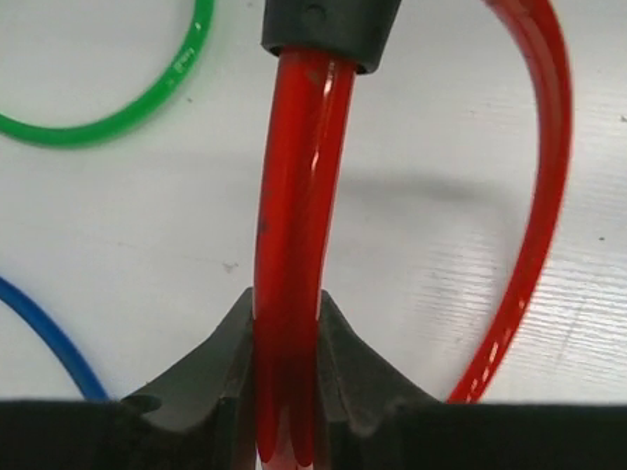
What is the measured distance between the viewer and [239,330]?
0.359ft

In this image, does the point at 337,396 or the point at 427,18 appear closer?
the point at 337,396

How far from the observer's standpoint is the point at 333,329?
11.1 cm

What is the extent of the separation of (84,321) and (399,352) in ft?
0.63

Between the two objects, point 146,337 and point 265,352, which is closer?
point 265,352

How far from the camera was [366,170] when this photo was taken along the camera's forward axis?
0.31 m

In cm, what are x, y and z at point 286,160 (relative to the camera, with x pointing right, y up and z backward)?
(-0.4, 1.2, -8.9)

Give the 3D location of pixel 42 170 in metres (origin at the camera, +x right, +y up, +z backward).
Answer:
(-0.183, 0.044, -0.361)

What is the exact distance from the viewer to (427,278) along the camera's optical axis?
0.968 ft

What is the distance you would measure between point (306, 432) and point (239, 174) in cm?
23.6

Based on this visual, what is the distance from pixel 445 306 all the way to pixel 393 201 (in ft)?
0.21

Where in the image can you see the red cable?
(292,240)

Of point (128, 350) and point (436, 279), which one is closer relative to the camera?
point (436, 279)

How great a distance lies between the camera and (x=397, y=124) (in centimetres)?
31.5

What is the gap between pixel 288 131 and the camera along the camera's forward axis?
8.8 cm

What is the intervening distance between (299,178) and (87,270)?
288 millimetres

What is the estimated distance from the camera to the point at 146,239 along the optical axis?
334 millimetres

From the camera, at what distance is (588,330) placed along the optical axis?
274 millimetres
